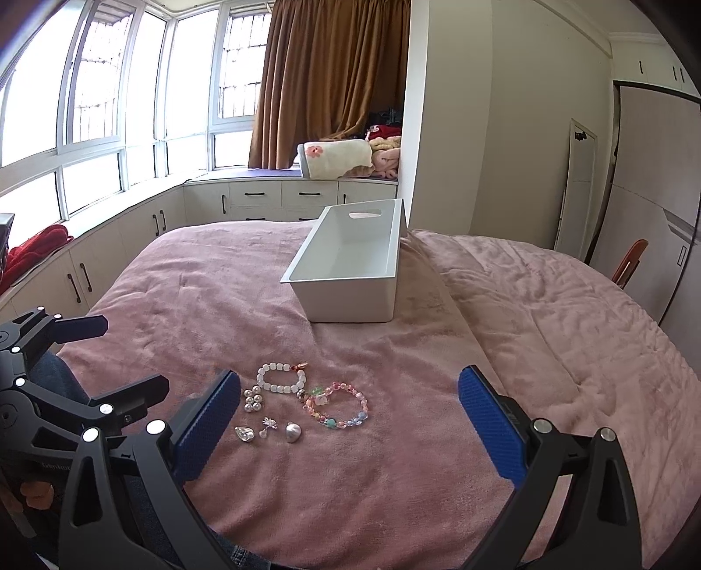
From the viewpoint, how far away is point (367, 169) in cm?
151.0

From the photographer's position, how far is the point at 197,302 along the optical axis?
46.5 centimetres

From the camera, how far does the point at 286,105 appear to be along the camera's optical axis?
5.098 ft

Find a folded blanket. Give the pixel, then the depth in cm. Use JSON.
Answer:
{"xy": [338, 160], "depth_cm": 144.0}

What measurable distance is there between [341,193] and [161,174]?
5.704 feet

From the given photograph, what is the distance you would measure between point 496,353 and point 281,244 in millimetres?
544

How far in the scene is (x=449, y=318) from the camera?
16.66 inches

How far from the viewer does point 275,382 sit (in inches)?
13.65

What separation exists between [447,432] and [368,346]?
177mm

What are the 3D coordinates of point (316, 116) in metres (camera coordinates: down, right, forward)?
(-1.317, -0.257, 1.710)

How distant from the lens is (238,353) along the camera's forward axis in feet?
1.245

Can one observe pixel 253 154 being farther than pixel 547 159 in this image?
Yes

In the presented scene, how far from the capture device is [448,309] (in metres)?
0.447

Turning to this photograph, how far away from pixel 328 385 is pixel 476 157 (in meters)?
1.370

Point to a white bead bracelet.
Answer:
[281,377]

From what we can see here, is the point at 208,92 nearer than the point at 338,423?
No

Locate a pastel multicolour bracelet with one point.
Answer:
(336, 406)

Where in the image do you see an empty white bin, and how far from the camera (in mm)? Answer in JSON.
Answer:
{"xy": [351, 303], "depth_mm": 418}

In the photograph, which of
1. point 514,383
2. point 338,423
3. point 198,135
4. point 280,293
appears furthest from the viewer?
point 198,135

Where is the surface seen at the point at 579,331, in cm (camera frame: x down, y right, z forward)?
(9.6, 55.1, 46.6)

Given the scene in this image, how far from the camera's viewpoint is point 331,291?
0.408 meters
